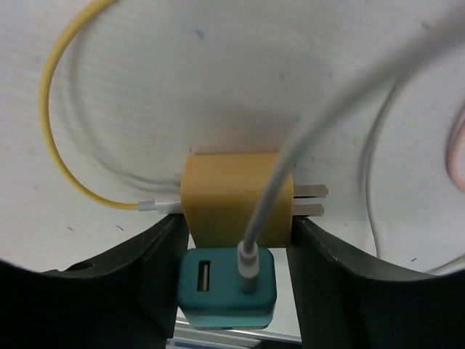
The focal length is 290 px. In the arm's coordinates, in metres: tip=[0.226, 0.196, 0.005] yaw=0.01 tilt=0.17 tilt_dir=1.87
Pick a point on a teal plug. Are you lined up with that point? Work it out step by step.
Teal plug: at (213, 302)
Going straight down, the gripper lands at: (235, 213)
Offset right in the image: about -0.005 m
Offset up in the image: about 0.008 m (measured in the arm's xy plane; from this camera angle, the point appears below the landing spot)
Image right, in the arm's axes = (cos(yaw), sin(yaw)) = (cos(0.01), sin(0.01)) = (1.000, 0.010)
Image up, in the arm's axes = (-sin(yaw), cos(yaw)) = (-0.010, 1.000)
Move = offset right * image right + offset up * image up = -0.005 * (1.000, 0.010) + 0.008 * (-0.010, 1.000) = (-0.005, 0.008) m
Target = tip + move = (0.226, 0.196) + (-0.005, 0.008) = (0.221, 0.204) m
Length of the move = sqrt((-0.005)^2 + 0.008^2) = 0.009 m
Lined up (within 0.02 m)? 0.009 < 0.02, so yes
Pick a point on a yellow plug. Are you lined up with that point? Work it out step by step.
Yellow plug: at (223, 185)
Going straight down, the gripper lands at: (235, 213)
Offset right in the image: about -0.004 m
Offset up in the image: about 0.039 m
Image right, in the arm's axes = (cos(yaw), sin(yaw)) = (cos(0.01), sin(0.01)) = (1.000, 0.010)
Image up, in the arm's axes = (-sin(yaw), cos(yaw)) = (-0.010, 1.000)
Move = offset right * image right + offset up * image up = -0.004 * (1.000, 0.010) + 0.039 * (-0.010, 1.000) = (-0.004, 0.039) m
Target = tip + move = (0.226, 0.196) + (-0.004, 0.039) = (0.222, 0.235) m
Length of the move = sqrt((-0.004)^2 + 0.039^2) = 0.039 m
Lined up (within 0.02 m)? 0.039 >= 0.02, so no
